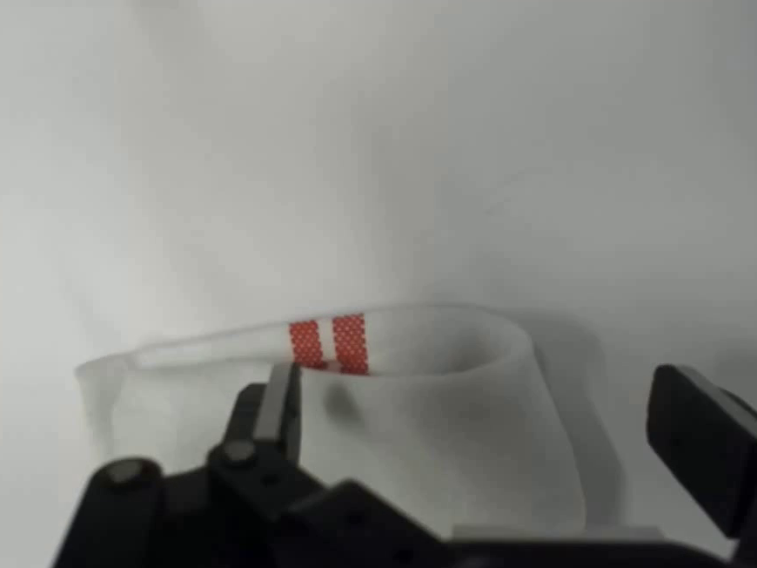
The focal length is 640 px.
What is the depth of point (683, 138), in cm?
18.1
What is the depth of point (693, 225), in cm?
18.6
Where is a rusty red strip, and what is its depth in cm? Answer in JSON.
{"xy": [348, 325], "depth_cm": 20.5}
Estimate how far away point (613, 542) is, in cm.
9.8
